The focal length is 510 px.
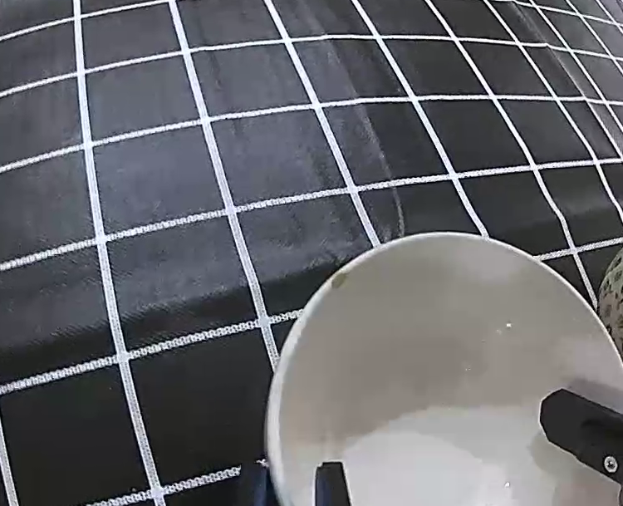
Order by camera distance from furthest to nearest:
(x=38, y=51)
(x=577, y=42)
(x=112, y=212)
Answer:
(x=577, y=42) > (x=38, y=51) > (x=112, y=212)

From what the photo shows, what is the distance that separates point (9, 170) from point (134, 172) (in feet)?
0.183

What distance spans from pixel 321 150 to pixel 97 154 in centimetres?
9.4

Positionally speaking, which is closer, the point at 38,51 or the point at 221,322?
the point at 221,322

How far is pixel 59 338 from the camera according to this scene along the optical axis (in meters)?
0.162

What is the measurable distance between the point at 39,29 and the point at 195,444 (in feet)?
0.737

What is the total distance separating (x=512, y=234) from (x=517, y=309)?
79 mm

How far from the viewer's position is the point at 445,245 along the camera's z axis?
0.461ft

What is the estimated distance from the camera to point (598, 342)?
5.46 inches

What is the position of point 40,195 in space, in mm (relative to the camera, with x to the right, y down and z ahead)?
(-108, -27, 184)

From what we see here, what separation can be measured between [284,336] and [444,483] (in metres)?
0.076

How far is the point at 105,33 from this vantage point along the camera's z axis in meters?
0.229

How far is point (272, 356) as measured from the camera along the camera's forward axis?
17.4 centimetres

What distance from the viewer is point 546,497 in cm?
13.8

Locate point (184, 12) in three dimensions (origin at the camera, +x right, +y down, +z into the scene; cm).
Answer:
(-6.4, -13.1, 24.4)

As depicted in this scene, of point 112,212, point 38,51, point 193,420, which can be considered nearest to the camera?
point 193,420

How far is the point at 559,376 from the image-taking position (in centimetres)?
14.9

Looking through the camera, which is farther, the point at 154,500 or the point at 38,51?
the point at 38,51

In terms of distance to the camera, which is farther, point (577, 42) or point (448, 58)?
point (577, 42)

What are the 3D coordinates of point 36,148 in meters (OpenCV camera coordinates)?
(-0.116, -0.049, 0.193)

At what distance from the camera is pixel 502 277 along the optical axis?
0.147 metres

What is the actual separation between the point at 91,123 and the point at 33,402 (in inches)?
4.73

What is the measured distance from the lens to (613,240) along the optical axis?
9.29 inches
